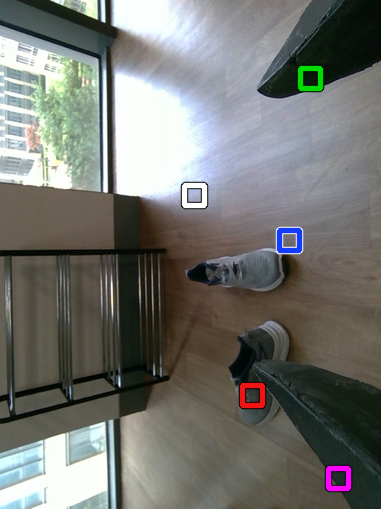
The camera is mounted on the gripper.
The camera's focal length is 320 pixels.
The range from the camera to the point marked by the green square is 89 millimetres.
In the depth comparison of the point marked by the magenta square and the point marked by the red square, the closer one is the point marked by the magenta square.
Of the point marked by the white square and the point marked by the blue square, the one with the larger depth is the point marked by the white square.
